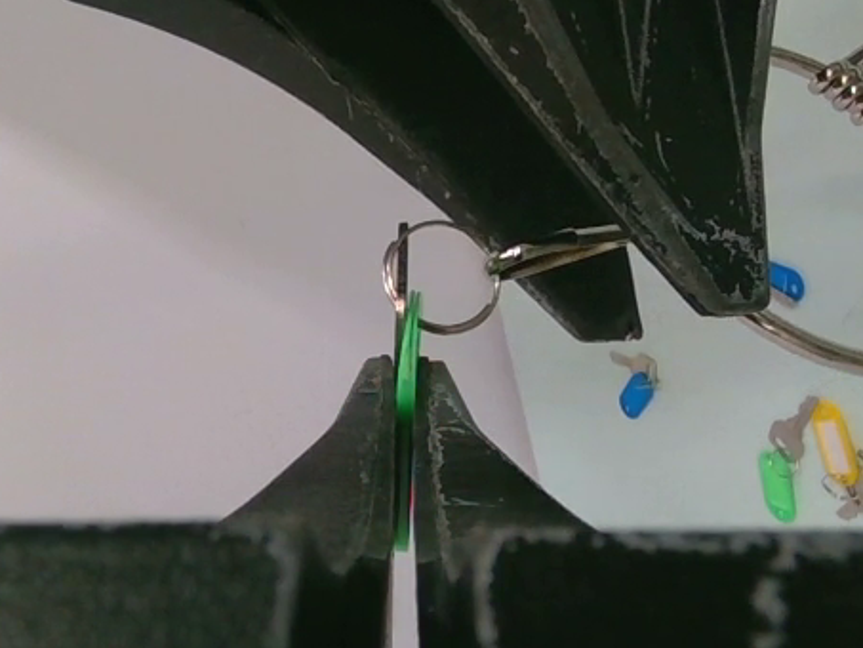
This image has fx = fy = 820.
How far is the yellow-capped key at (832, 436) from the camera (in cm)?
46.1
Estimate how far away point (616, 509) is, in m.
0.686
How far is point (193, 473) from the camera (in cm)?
67.8
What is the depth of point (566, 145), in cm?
12.2
